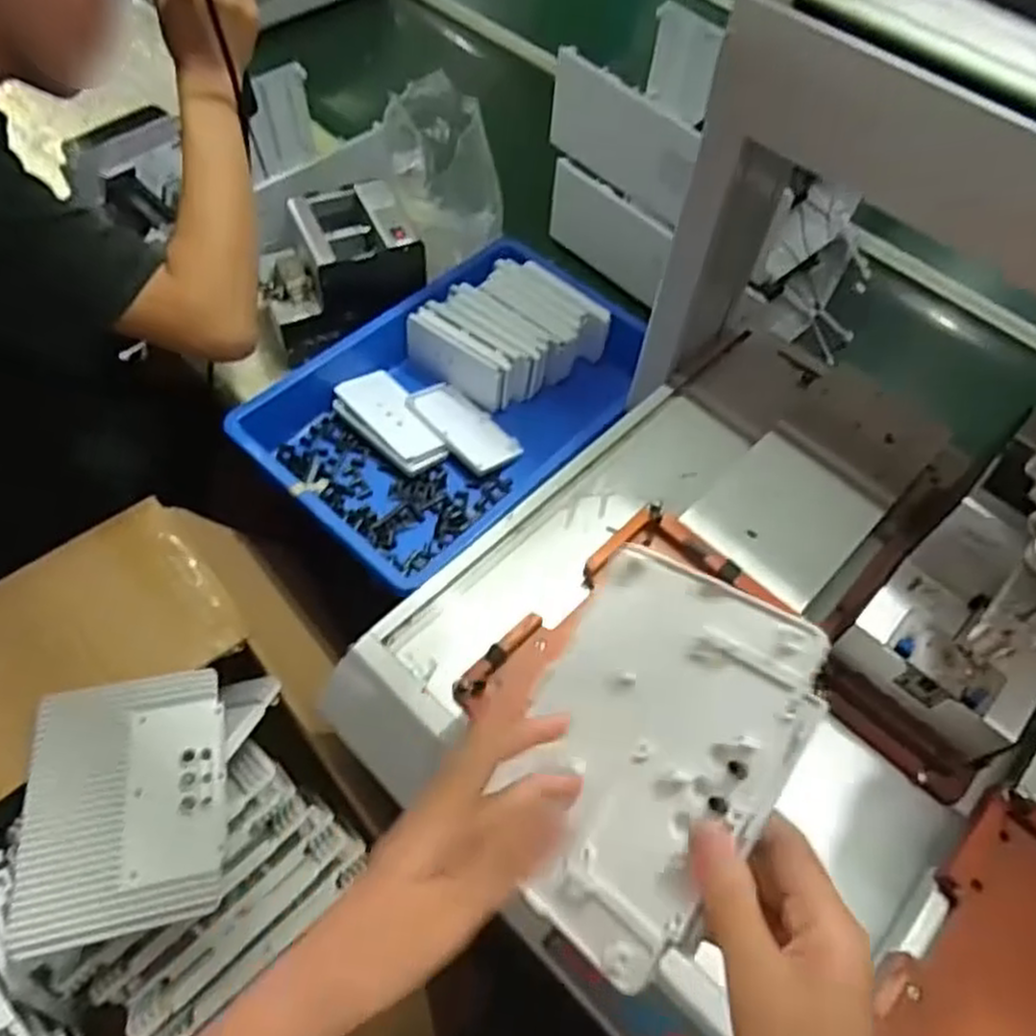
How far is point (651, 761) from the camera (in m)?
0.383
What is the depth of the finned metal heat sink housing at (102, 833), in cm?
55.8
